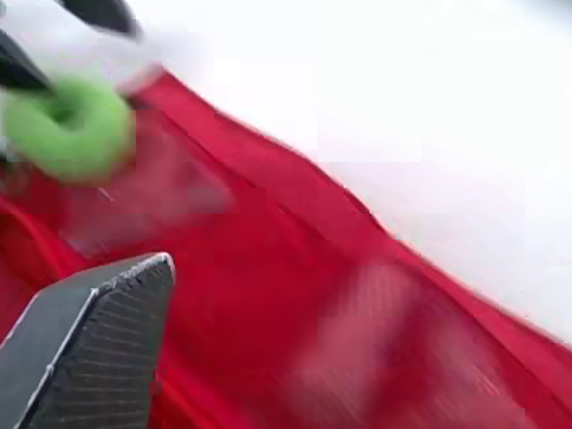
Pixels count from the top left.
Who's closer to the camera, the spot at pixel x=341, y=186 or the pouch @ x=365, y=402? Tell me briefly. Answer: The pouch @ x=365, y=402 sits closer.
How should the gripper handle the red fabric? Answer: Pinch it gently by an edge, since the fabric is soft and can fold or shift.
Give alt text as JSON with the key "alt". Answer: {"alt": "Blurry close-up of a green ring-shaped object near a red fabric item on a white surface, with dark gripper parts at the left."}
So how far away from us is the spot at pixel x=310, y=152 in this picture, in cm? Tell me briefly. Answer: Depth: 35.0 centimeters.
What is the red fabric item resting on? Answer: The red fabric item is resting on a white surface.
